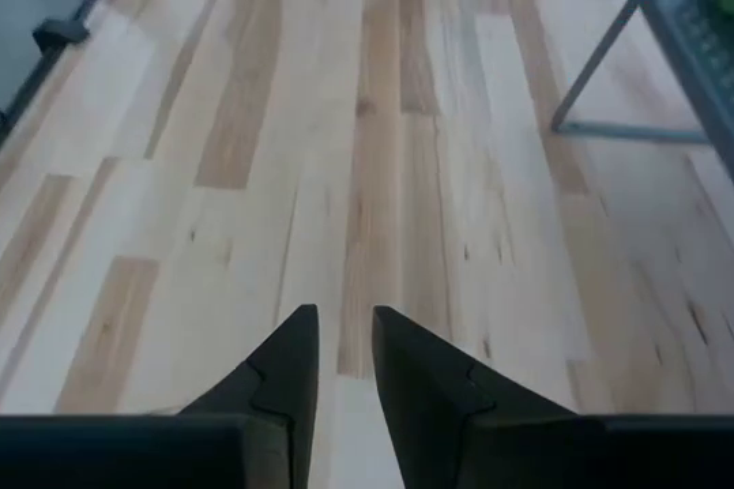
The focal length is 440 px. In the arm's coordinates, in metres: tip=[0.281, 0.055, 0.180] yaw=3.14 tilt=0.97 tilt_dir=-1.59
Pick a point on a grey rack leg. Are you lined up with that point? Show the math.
Grey rack leg: at (575, 128)
Spot straight below the gripper: (315, 457)
Error right in the image ≈ 0.250 m
Error up in the image ≈ 0.282 m
Image right, in the arm's axes = (cos(yaw), sin(yaw)) = (cos(3.14), sin(3.14)) = (-1.000, 0.002)
Image up, in the arm's axes = (-sin(yaw), cos(yaw)) = (-0.002, -1.000)
Move = error right × image right + error up × image up = 0.250 × (-1.000, 0.002) + 0.282 × (-0.002, -1.000) = (-0.251, -0.281) m
Goal = tip + move = (0.281, 0.055) + (-0.251, -0.281) = (0.030, -0.226) m
Length of the move = √((-0.251)² + (-0.281)²) = 0.377 m
Lined up (within 0.02 m)? 0.377 ≥ 0.02, so no
